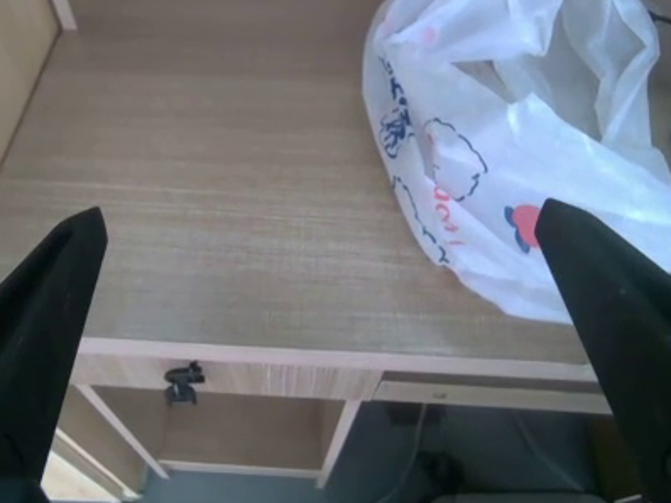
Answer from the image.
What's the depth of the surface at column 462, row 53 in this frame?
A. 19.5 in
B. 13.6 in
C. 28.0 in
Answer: A.
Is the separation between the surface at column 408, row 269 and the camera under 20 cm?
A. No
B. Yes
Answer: A.
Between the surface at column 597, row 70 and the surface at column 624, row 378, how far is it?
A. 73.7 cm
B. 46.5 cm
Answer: B.
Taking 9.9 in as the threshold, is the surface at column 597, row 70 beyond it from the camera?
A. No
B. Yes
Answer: B.
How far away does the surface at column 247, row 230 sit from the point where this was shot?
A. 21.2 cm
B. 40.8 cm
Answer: B.
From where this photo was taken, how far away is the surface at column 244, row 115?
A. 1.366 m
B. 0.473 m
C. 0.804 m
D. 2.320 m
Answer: B.
